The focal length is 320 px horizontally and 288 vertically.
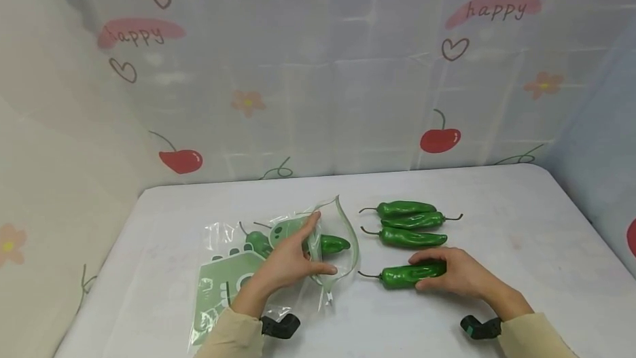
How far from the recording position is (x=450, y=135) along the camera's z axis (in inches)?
28.93

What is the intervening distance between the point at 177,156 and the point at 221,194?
140 mm

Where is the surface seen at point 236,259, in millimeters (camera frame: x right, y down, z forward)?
(-158, 174, 655)

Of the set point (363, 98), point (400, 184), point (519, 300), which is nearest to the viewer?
point (519, 300)

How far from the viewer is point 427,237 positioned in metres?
0.623

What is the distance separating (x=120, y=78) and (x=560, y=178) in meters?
0.970

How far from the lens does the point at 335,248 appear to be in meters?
0.629

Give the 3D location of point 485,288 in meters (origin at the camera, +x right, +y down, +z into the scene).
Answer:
(0.257, 0.186, 0.495)

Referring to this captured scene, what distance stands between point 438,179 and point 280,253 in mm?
456

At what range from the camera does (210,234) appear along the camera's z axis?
0.704m

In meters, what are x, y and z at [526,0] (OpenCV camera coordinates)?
(0.348, -0.329, 0.504)

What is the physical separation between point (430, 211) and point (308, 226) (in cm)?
27.6

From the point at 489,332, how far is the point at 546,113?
52.8cm

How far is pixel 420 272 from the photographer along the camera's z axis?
58.3 centimetres

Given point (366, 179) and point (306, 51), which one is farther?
point (366, 179)

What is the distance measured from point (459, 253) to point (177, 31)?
0.627 metres

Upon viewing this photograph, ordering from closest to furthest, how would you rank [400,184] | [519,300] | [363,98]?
[519,300], [363,98], [400,184]

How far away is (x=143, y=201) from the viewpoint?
803 millimetres

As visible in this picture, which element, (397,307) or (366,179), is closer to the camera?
(397,307)

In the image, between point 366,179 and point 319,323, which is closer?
point 319,323

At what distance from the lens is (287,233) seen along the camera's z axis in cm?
64.5

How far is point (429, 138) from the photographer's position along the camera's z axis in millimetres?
739

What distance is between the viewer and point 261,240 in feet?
2.141
